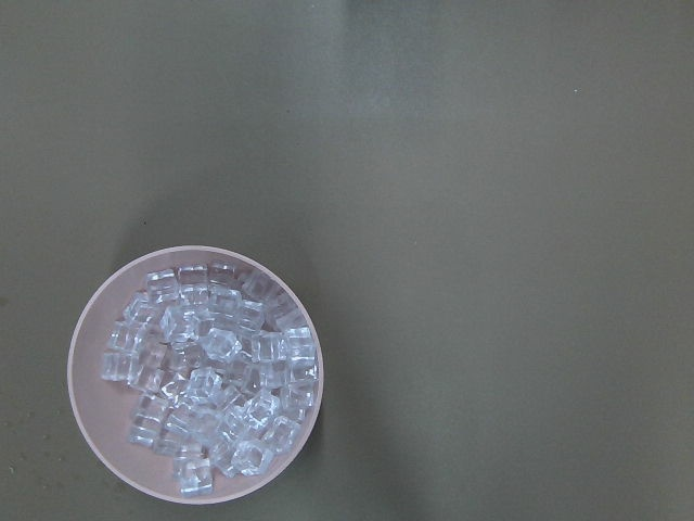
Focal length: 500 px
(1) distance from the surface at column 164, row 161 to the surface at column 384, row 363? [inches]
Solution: Just about 11.2 inches.
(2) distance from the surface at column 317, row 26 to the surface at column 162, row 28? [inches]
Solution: Just about 5.8 inches.
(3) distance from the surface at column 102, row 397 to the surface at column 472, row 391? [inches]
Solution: Just about 12.8 inches.
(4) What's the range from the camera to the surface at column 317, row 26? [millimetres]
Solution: 472 millimetres, roughly.
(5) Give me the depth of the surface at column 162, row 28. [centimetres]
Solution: Depth: 47.7 centimetres.
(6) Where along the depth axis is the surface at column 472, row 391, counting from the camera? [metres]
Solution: Looks like 0.471 metres.
